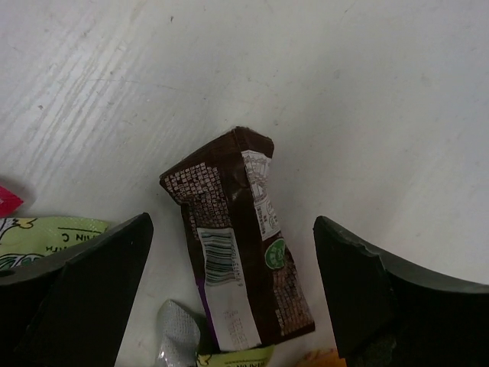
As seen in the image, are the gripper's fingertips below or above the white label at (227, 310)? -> above
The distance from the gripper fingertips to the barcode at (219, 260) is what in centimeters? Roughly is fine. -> 2
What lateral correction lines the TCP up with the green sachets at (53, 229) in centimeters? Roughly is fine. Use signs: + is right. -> -8
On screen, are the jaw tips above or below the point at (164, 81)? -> below
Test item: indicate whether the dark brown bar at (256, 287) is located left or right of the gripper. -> right
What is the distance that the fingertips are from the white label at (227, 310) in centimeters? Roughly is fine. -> 5
